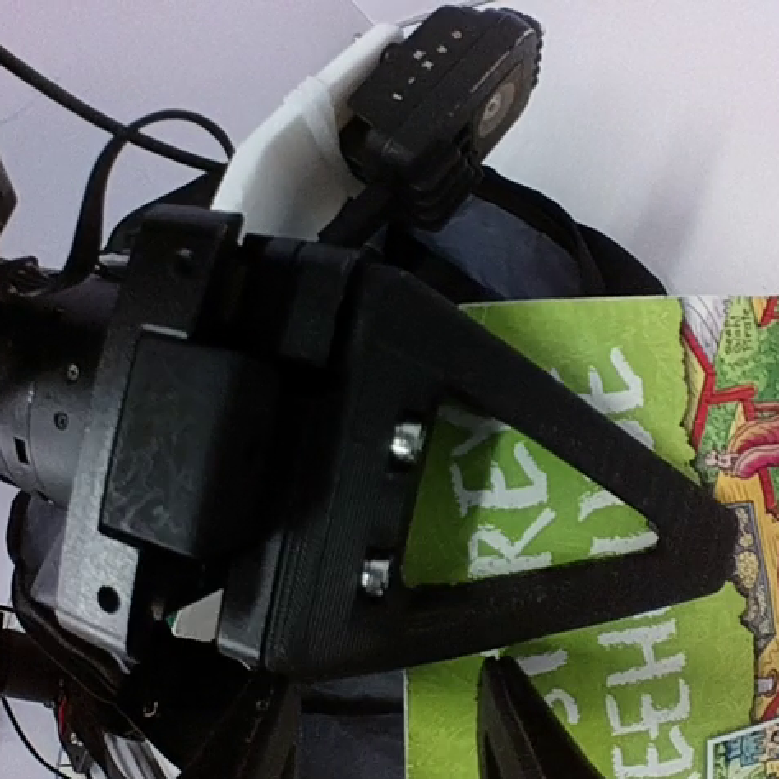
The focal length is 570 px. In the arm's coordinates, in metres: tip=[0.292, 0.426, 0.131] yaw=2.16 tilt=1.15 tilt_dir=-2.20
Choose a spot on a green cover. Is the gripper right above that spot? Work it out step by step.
Green cover: pixel (620, 674)
Going straight down, the gripper lands at: (406, 678)
Error right in the picture ≈ 0.032 m
Error up in the picture ≈ -0.002 m
Picture right, in the arm's axes = (cos(yaw), sin(yaw)) = (cos(2.16), sin(2.16)) = (-0.556, 0.831)
Picture up, in the arm's axes = (-sin(yaw), cos(yaw)) = (-0.831, -0.556)
Move = error right × picture right + error up × picture up = 0.032 × (-0.556, 0.831) + (-0.002) × (-0.831, -0.556) = (-0.016, 0.028) m
Target = tip + move = (0.292, 0.426) + (-0.016, 0.028) = (0.276, 0.454) m
Distance to move = √((-0.016)² + 0.028²) = 0.032 m
Lined up (within 0.02 m)? 0.032 ≥ 0.02, so no
